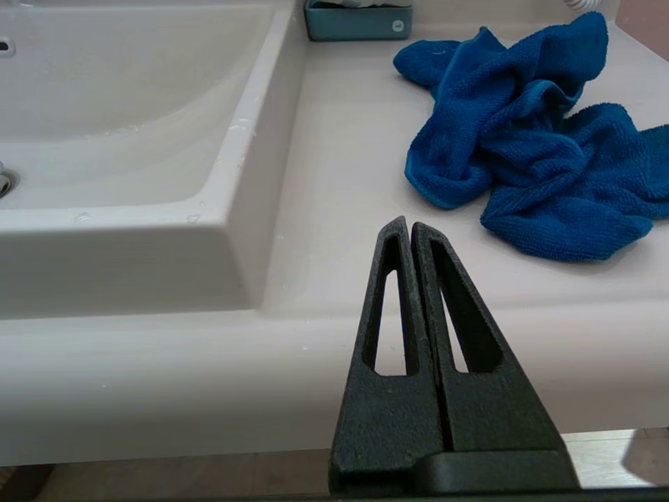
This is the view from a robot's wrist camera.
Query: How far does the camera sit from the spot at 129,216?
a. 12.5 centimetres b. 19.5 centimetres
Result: b. 19.5 centimetres
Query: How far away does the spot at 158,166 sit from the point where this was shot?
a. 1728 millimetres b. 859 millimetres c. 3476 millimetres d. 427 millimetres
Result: d. 427 millimetres
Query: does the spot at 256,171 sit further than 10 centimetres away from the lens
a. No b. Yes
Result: b. Yes
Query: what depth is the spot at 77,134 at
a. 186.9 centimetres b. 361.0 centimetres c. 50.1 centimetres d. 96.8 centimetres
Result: c. 50.1 centimetres
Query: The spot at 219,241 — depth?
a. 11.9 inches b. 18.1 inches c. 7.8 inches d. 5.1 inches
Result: c. 7.8 inches
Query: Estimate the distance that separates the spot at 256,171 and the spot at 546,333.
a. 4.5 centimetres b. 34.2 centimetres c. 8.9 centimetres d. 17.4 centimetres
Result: d. 17.4 centimetres
